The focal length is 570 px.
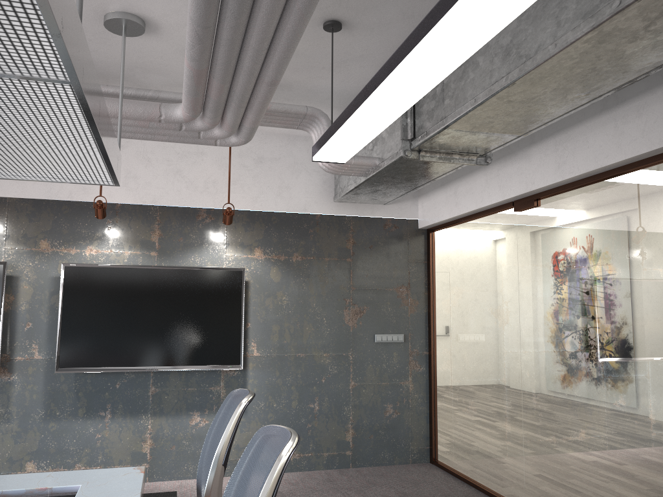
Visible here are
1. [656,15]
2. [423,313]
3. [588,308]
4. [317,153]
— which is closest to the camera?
[656,15]

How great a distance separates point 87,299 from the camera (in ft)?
16.7

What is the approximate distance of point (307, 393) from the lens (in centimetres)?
566

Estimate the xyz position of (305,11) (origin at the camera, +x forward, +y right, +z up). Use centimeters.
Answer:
(243, -11, 100)

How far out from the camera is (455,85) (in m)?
3.45

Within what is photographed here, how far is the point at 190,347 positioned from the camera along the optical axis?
529 centimetres

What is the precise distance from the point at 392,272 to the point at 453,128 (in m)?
2.68

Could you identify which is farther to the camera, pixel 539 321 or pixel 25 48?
pixel 539 321

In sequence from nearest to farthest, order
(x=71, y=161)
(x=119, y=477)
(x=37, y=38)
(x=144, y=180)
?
1. (x=37, y=38)
2. (x=119, y=477)
3. (x=71, y=161)
4. (x=144, y=180)

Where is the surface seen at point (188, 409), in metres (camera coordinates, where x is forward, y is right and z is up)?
(5.34, -1.33, -1.50)

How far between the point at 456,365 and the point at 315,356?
1.38 meters

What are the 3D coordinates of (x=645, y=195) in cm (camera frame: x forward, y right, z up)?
(338, 185, 31)

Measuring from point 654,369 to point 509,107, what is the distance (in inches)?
67.1

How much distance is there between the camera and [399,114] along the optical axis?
268 cm

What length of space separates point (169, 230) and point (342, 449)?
8.96 ft

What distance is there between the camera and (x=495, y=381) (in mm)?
4850

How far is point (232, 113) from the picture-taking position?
3.69 meters

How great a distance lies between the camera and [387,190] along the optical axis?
5.39 meters

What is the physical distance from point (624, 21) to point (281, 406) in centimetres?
444

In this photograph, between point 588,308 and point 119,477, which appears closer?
point 119,477

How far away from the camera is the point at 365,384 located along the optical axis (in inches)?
230

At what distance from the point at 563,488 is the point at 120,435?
3699mm

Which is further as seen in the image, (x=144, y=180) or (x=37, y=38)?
(x=144, y=180)
